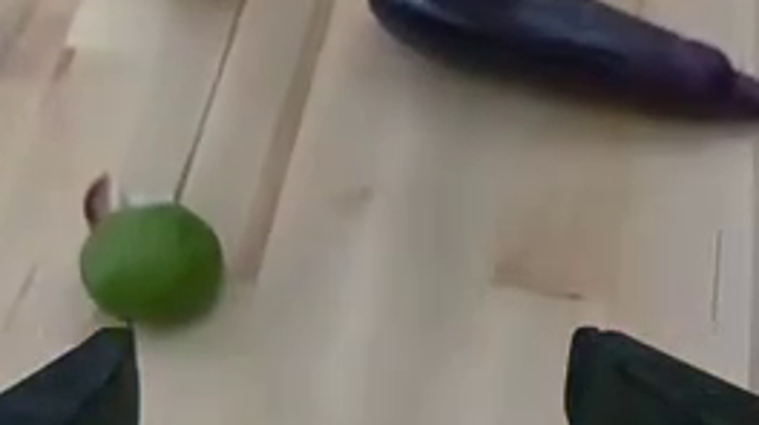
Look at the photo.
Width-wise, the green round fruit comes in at 5.2cm.
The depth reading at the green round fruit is 33.9cm.
